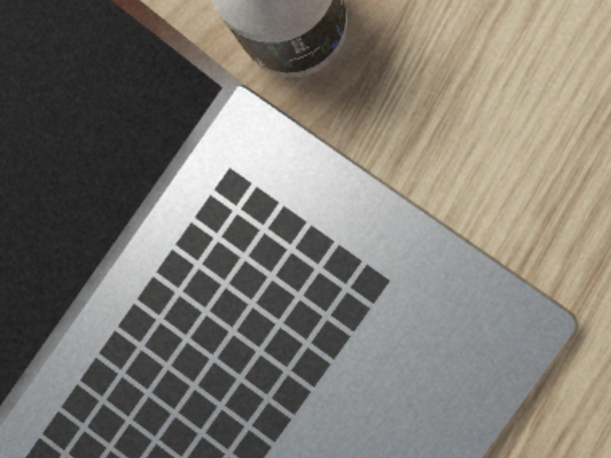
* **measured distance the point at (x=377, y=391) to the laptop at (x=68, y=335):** 17.9 centimetres.
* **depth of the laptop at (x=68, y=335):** 62.2 centimetres.
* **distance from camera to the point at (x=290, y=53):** 56.8 centimetres.
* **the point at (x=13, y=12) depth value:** 50.8 centimetres.
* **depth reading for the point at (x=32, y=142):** 54.8 centimetres.
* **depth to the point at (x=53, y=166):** 56.3 centimetres.
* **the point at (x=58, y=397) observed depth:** 62.1 centimetres.
